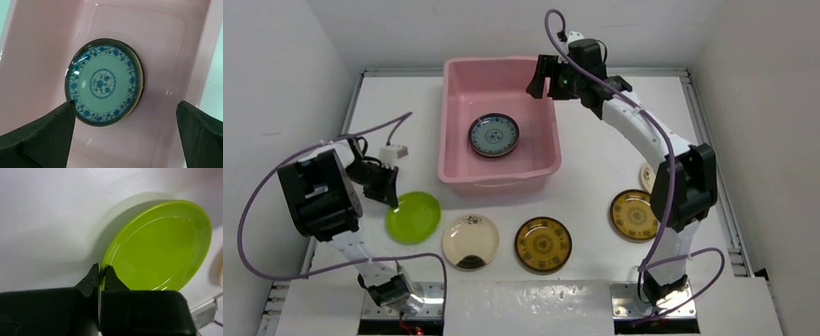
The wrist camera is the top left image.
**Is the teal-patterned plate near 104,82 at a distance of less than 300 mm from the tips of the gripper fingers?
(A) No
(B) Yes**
B

